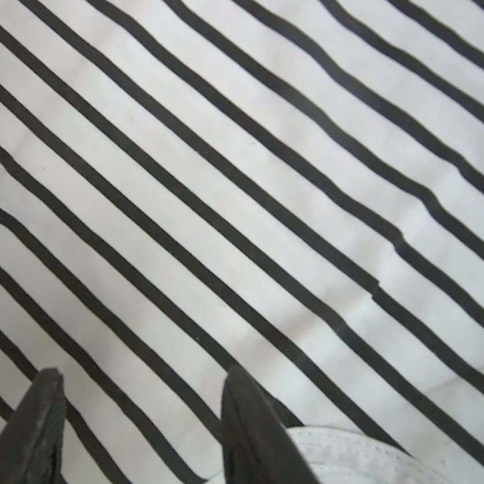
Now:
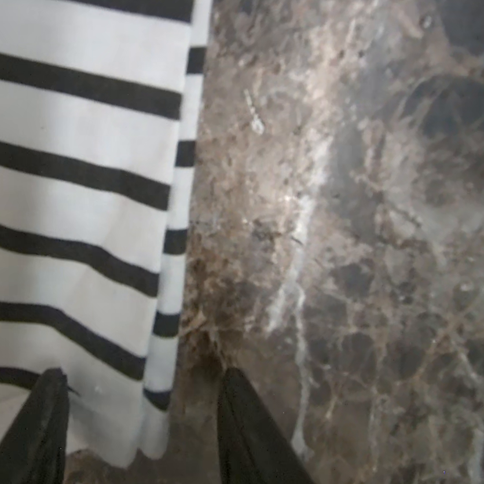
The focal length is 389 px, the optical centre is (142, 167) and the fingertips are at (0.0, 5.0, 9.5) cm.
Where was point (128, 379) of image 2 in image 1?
[483, 468]
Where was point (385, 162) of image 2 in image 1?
out of view
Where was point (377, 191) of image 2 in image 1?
out of view
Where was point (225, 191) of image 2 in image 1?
out of view
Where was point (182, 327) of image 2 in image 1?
out of view
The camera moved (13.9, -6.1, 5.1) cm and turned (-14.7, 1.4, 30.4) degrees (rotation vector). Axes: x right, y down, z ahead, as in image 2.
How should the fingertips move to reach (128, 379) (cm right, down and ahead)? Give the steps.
In image 1: (483, 468)
Lens distortion: small
Without the rotation = (483, 468) rotated by (14.7, -1.4, -30.4) degrees = (507, 155)
Disparity in x = 507 - 128 = 379 px
Pixels from centre = 507 - 142 = 365 px
Depth = (focal length × move right - pixels from centre × move ahead) / disparity = (389 × 13.9 - 365 × 5.1) / 379 = (5407.1 - 1861.5) / 379 = 3545.6 / 379 = 9.4 cm
Right of the camera ≈ -0.4 cm
Down from the camera ≈ 4.8 cm
Offset = (right, down, depth) - fingertips = (-0.4, 4.8, 9.4) - (0.0, 5.0, 9.5) = (-0.4, -0.2, -0.1) cm
Between the fingers? yes
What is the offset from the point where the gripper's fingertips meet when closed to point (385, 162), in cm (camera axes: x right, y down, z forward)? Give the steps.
In image 1: out of view, so can't triangulate
Depth by eye ≈ 8.8 cm
Right of the camera = (x - centre x) × depth / focal length = (385 - 142) × 8.8 / 389 = 5.5 cm
Down from the camera = (y - centre y) × depth / focal length = (162 - 167) × 8.8 / 389 = -0.1 cm
Offset = (right, down, depth) - fingertips = (5.5, -0.1, 8.8) - (0.0, 5.0, 9.5) = (5.5, -5.1, -0.7) cm
Between the fingers? no
